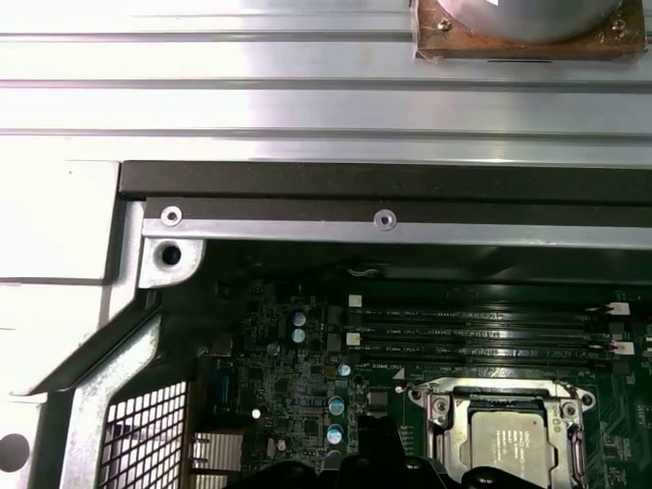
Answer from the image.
From this vantage point, how far off is the cpu near (509,443)?

21.1 cm

is the point at (302,299) closer than 10 cm to the camera
Yes or no?

no

What distance separates the point at (145,383) from the camera?

14.9 cm

Tell me how far into the scene the point at (200,37) sits, measured from the camera.

30.0 cm

Given the point at (471,300) and the point at (202,31), return the one farther from the camera.

the point at (202,31)

What depth would a depth sensor at the camera report for the point at (142,400)?

15.3 cm

Let me know the depth of the point at (106,118).

29.0 cm

